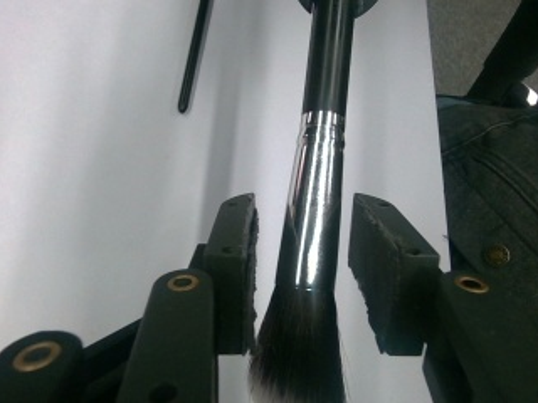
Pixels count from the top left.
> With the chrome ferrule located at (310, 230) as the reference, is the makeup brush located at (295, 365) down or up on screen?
down
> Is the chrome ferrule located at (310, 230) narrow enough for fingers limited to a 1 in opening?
yes
